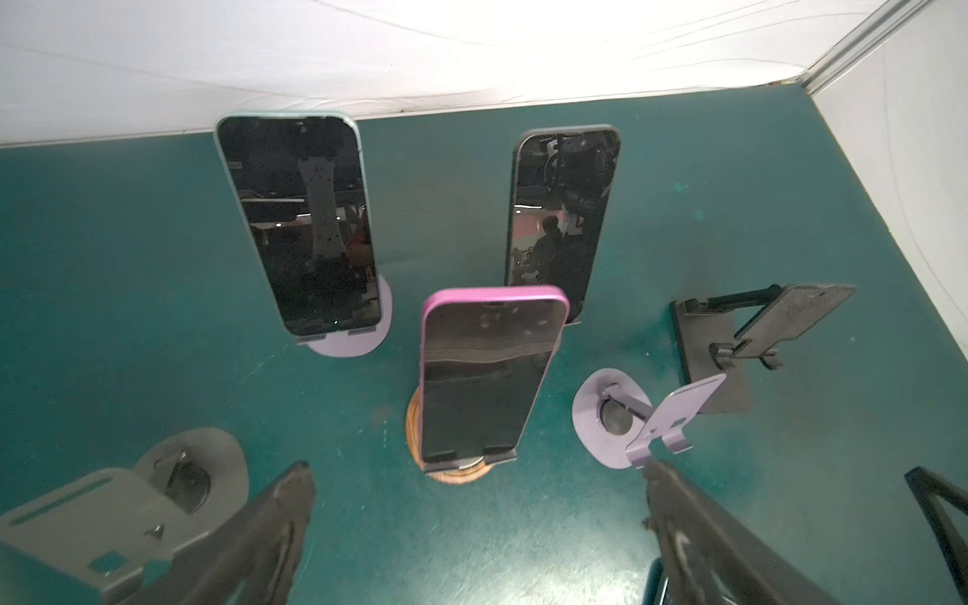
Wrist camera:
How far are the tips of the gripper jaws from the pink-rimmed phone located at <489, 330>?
approximately 3.1 inches
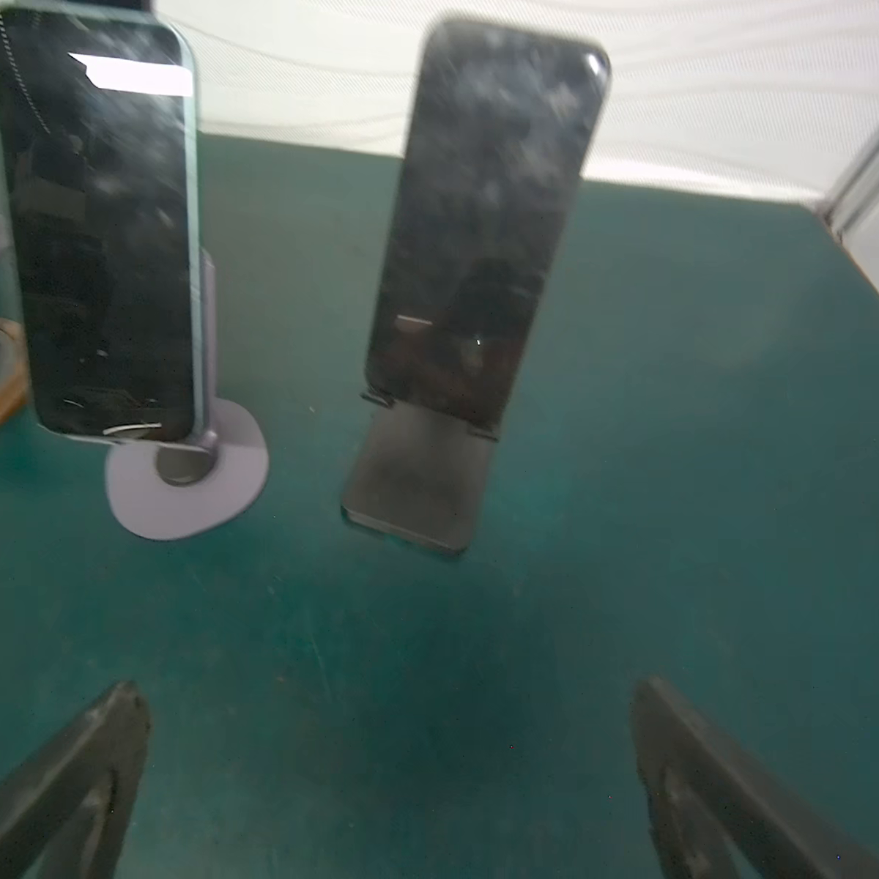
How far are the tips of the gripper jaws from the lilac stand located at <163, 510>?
approximately 7.7 inches
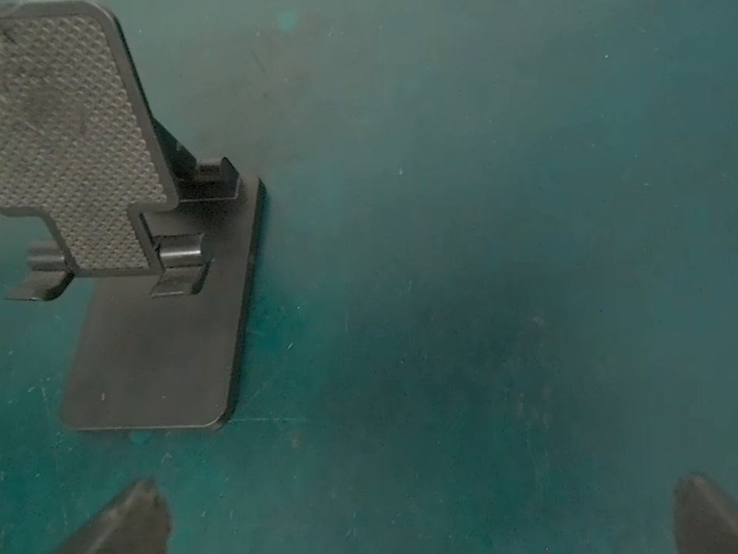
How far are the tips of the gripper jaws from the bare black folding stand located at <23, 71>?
approximately 6.4 inches
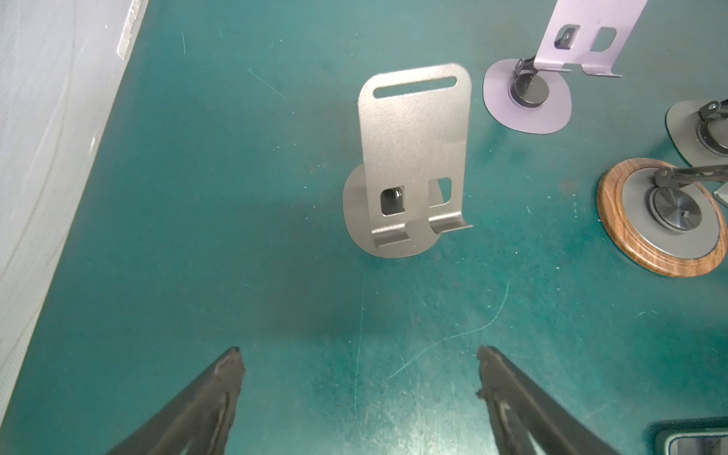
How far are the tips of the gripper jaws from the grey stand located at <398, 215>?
approximately 3.3 inches
